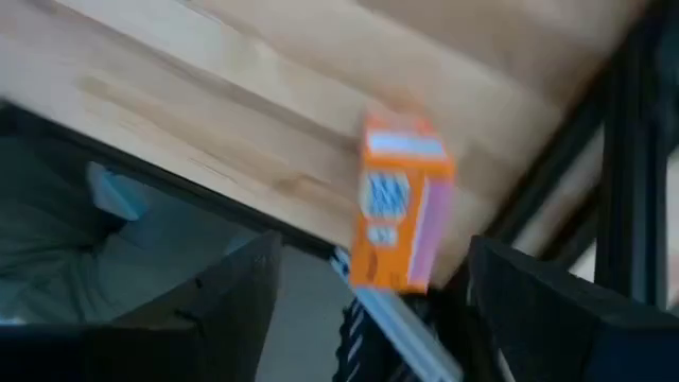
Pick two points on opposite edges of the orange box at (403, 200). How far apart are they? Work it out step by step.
Real size ≈ 4.3 cm
Edges: (359, 197), (449, 205)
Size in pixels = sqrt((449 - 359)^2 + (205 - 197)^2) = 90 px
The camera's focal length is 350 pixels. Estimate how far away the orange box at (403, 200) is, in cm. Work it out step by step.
Distance from the camera = focal length * real size / size in pixels = 350 * 4.3 / 90 = 16.7 cm
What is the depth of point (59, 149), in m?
0.327
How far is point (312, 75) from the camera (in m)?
0.267
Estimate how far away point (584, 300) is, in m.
0.064
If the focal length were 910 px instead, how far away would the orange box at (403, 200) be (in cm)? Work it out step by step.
Distance from the camera = focal length * real size / size in pixels = 910 * 4.3 / 90 = 43.5 cm
